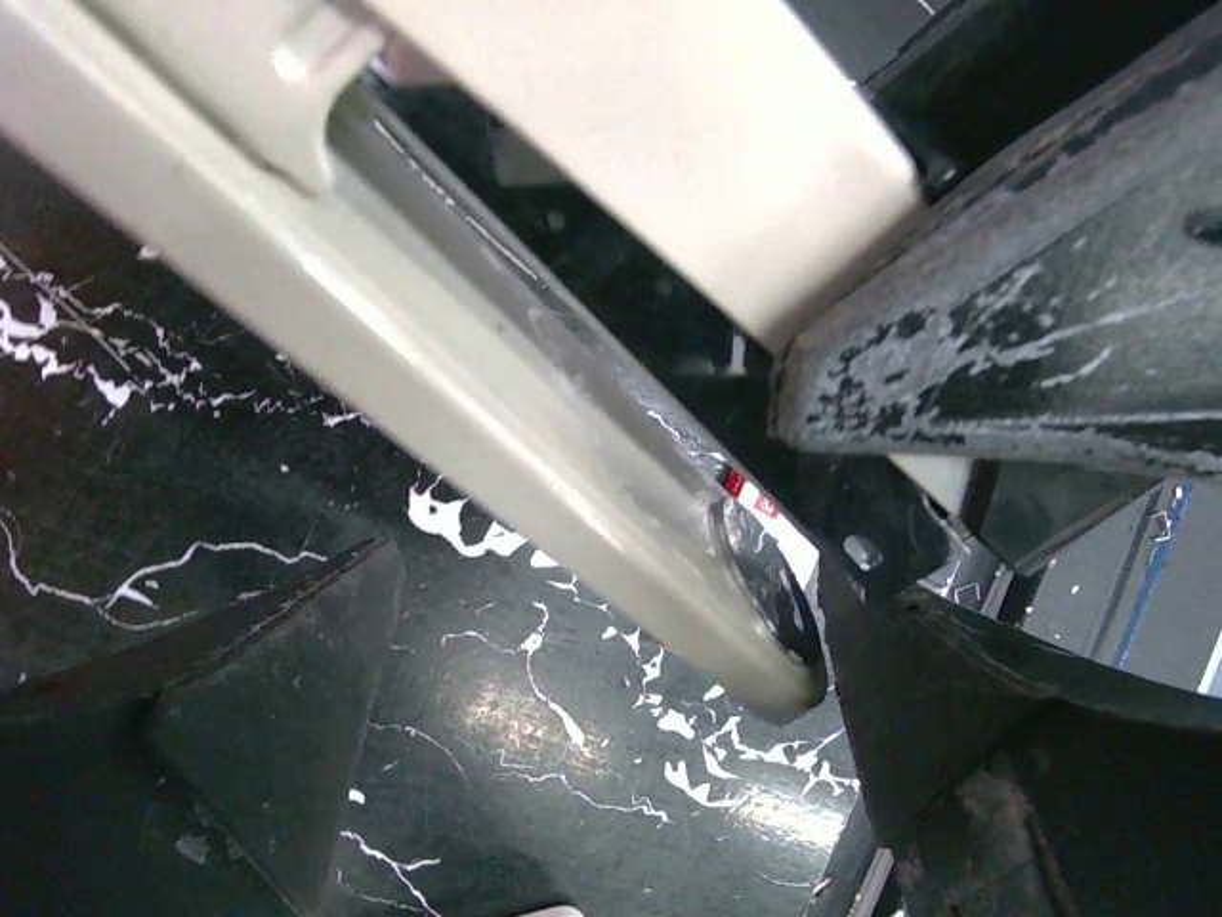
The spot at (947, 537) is 147mm above the tabletop.
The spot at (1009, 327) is 172mm above the tabletop.
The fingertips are 82mm off the tabletop.
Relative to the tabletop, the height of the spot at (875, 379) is 166mm.
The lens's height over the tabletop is 220mm.
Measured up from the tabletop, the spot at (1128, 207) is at 180mm.
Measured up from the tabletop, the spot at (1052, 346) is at 173mm.
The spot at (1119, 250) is 178mm above the tabletop.
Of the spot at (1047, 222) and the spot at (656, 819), the spot at (1047, 222) is higher.
